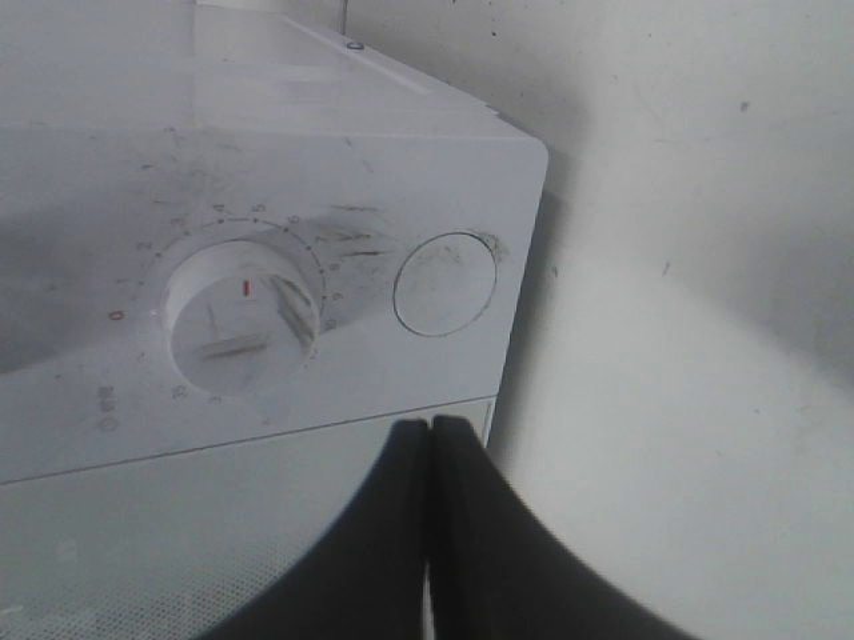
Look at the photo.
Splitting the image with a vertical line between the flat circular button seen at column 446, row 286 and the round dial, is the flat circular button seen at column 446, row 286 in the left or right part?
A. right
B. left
A
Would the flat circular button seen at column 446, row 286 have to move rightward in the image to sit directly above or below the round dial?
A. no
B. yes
A
